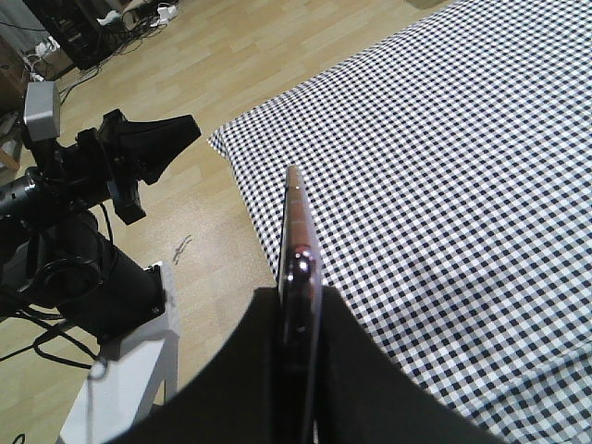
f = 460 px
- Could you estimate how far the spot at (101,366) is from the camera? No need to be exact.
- Estimated at 0.56m.
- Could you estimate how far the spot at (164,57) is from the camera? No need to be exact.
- Estimated at 2.90m.
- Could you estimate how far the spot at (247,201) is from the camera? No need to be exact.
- Estimated at 1.05m.
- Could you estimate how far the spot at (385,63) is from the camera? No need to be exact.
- Estimated at 1.18m.
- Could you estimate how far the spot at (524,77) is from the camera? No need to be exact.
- Estimated at 0.97m.
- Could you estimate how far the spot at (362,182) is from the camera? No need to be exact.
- Estimated at 0.94m.
